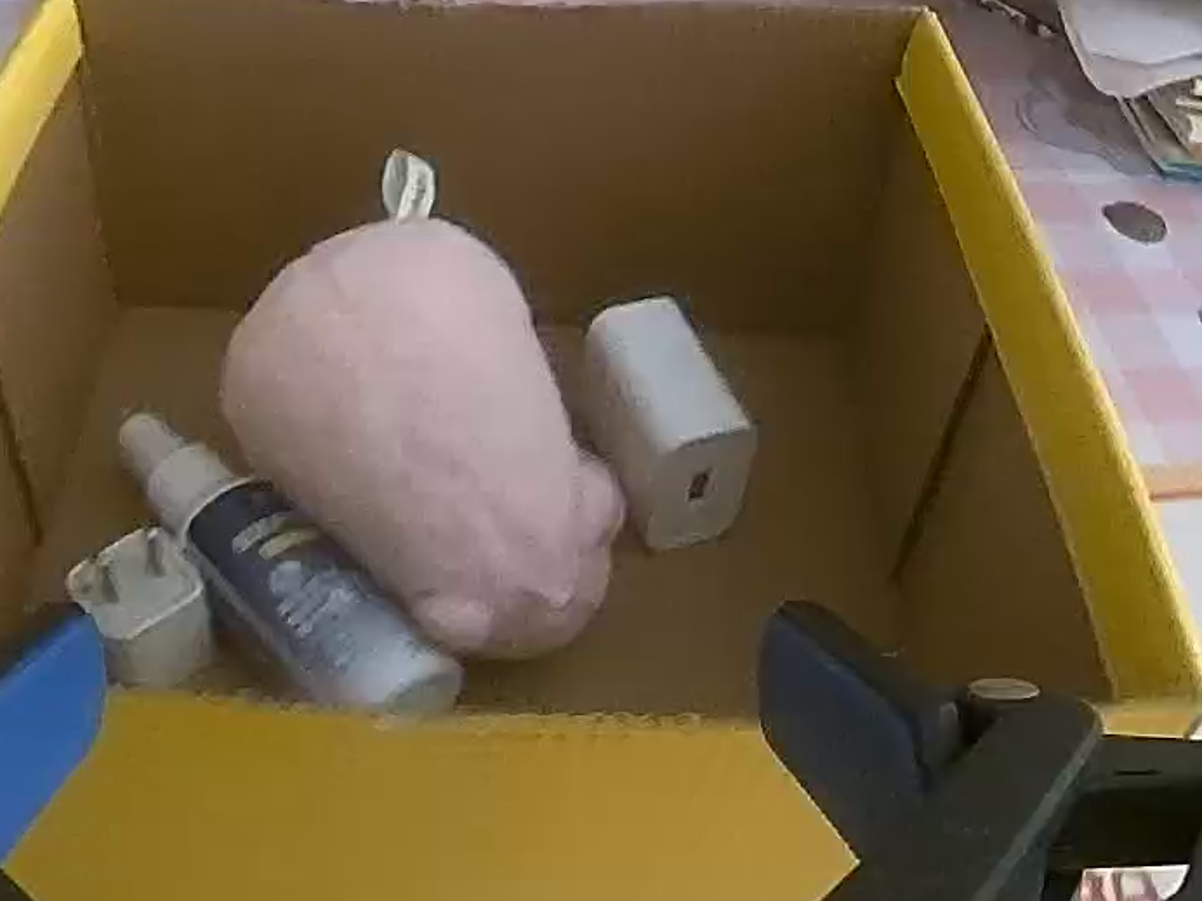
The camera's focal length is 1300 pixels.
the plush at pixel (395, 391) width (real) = 6.5 centimetres
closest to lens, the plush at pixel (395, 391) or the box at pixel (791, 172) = The plush
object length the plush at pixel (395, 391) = 10.4 centimetres
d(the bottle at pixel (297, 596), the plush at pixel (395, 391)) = 5.3 centimetres
